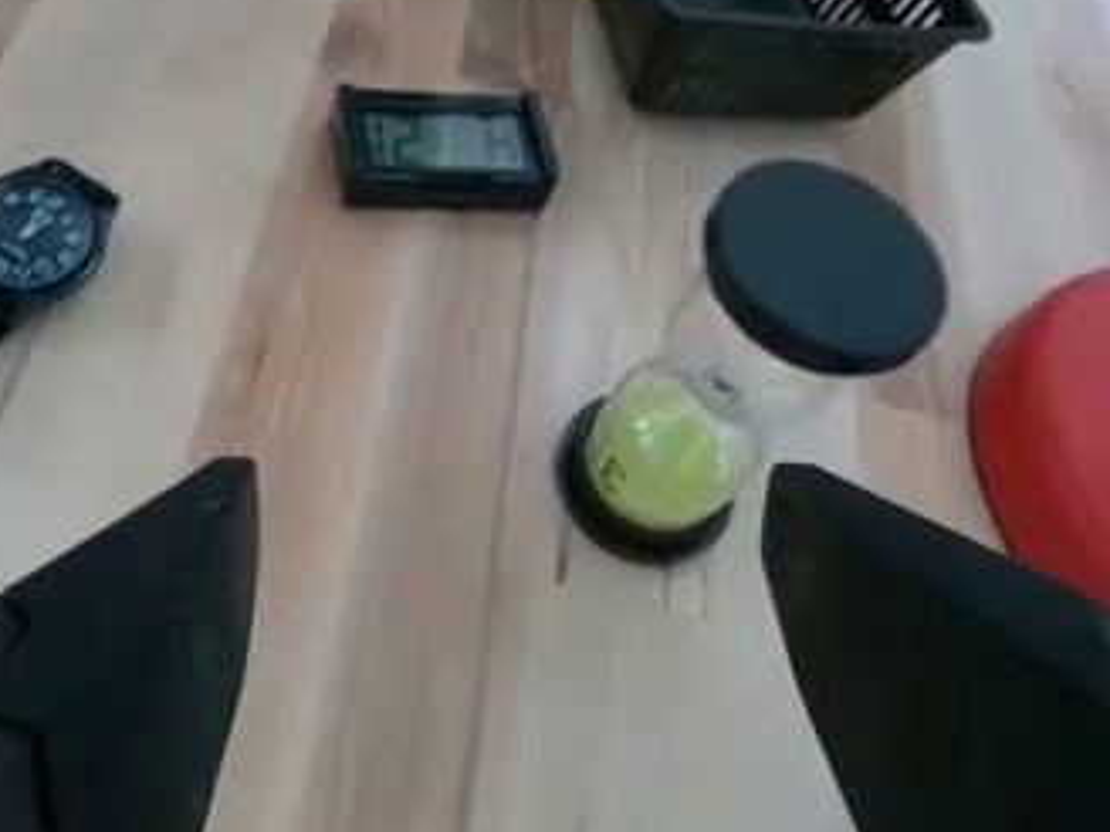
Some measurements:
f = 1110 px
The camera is 9.5 in above the tabletop.
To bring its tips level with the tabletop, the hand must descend 5.7 in.
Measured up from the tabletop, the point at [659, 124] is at 0.0 in.
